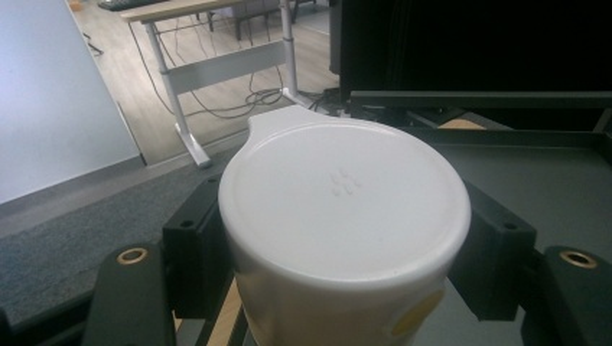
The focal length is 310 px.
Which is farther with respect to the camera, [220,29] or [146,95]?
[220,29]

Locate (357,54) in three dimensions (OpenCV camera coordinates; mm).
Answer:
(231, -537, 1402)

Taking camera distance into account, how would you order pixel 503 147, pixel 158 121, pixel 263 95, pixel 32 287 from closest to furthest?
pixel 503 147 < pixel 32 287 < pixel 158 121 < pixel 263 95

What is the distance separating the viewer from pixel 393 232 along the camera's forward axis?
6.5 centimetres

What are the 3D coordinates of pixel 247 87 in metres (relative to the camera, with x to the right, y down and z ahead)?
(-0.452, -0.675, 2.441)

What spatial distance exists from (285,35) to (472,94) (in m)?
1.829

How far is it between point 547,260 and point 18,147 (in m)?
1.856

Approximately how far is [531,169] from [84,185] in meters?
1.876

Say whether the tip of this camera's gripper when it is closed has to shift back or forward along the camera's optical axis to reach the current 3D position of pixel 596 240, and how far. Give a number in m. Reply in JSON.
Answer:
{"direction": "forward", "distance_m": 0.089}

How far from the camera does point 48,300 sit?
1.118 metres

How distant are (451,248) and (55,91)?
69.68 inches

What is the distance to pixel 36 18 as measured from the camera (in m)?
1.242

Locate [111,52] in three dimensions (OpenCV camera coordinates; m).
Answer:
(-2.062, -1.293, 3.313)

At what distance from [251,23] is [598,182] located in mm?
3771

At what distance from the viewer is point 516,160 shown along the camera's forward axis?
27.2 centimetres

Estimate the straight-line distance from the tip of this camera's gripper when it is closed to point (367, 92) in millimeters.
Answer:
220

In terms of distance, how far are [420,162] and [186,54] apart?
121.35 inches

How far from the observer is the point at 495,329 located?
6.50 inches

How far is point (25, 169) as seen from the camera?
1.414m

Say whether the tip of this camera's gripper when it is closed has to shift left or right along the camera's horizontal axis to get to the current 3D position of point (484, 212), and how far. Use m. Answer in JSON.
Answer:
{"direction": "right", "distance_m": 0.033}

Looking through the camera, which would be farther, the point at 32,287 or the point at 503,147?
the point at 32,287

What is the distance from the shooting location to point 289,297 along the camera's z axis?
0.202 feet

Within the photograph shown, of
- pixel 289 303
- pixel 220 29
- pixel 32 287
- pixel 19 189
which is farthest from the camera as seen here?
pixel 220 29

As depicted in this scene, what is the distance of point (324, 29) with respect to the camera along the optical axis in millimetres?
3486

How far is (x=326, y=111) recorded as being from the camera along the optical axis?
1.909 m

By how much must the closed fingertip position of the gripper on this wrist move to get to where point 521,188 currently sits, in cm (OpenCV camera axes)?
(16.0, 0.4, 13.1)

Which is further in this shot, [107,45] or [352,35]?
[107,45]
